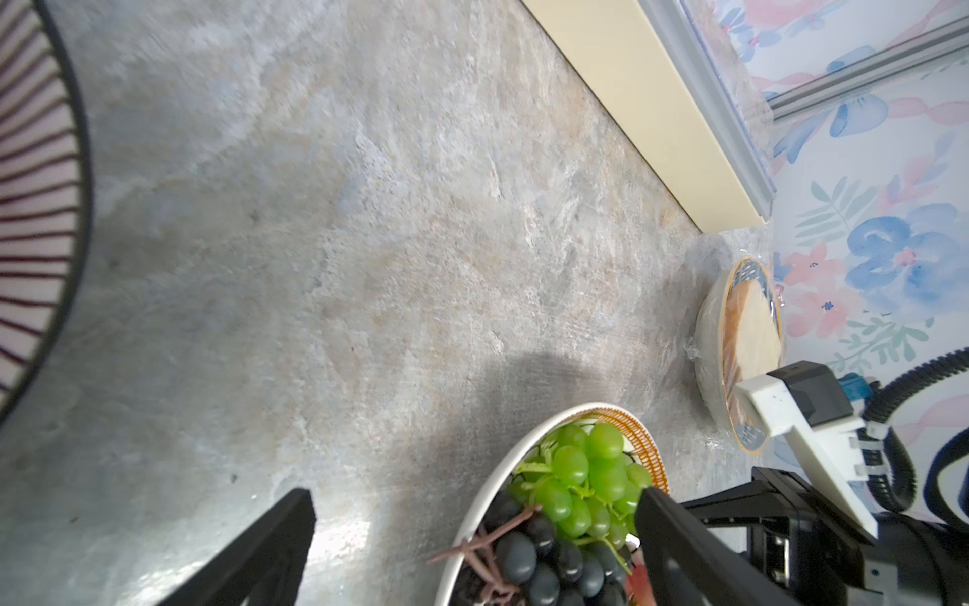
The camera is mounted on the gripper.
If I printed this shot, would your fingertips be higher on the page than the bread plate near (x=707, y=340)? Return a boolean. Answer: False.
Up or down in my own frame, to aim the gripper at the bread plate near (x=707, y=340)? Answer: Down.
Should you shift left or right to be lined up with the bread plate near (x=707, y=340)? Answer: Right.
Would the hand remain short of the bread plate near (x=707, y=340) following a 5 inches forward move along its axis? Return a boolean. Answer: True
